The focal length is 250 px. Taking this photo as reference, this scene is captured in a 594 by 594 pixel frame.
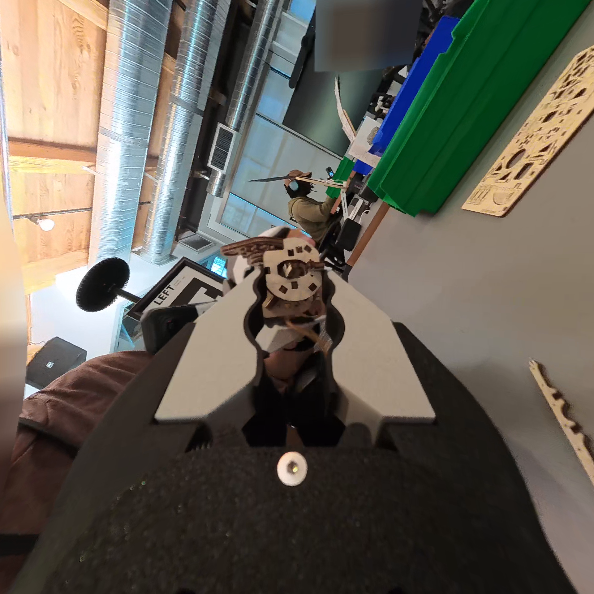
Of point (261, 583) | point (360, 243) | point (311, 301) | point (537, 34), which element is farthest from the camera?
point (360, 243)

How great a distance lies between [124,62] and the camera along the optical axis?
6.927 ft

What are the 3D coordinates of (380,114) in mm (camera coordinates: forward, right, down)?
(1291, 435, -945)

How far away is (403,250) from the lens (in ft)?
1.493

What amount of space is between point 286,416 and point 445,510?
275mm

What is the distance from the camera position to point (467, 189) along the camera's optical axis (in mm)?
342

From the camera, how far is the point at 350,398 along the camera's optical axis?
0.221 ft

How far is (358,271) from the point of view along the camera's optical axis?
0.687 meters

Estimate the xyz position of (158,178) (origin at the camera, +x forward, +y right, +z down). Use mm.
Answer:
(3235, -1801, -1544)

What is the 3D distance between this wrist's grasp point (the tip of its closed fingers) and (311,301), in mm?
23

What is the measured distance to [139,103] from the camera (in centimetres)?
234.9

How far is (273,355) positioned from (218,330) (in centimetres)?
25.5

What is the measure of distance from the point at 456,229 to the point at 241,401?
1.154 feet

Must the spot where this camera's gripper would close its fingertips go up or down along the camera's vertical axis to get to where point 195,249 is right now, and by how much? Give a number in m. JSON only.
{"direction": "up", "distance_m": 0.901}

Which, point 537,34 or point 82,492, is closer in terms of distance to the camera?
point 82,492

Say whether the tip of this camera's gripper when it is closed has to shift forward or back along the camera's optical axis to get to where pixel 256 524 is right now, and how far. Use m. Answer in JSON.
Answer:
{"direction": "back", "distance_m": 0.110}

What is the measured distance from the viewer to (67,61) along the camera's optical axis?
2211 millimetres

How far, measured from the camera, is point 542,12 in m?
0.287

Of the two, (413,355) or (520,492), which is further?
(413,355)

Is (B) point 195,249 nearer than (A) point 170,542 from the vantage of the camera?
No

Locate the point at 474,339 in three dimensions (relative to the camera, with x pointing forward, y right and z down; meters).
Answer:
(0.209, 0.149, 0.036)

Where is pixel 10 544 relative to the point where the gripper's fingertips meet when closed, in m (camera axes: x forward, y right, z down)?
(0.046, -0.226, 0.212)

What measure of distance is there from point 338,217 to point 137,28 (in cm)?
224.8

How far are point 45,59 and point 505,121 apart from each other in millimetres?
3413

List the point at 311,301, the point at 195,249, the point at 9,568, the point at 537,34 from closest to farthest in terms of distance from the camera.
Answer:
the point at 311,301 < the point at 9,568 < the point at 537,34 < the point at 195,249

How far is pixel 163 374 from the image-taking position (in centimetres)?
7.4

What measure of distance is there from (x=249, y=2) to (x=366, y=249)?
16.214ft
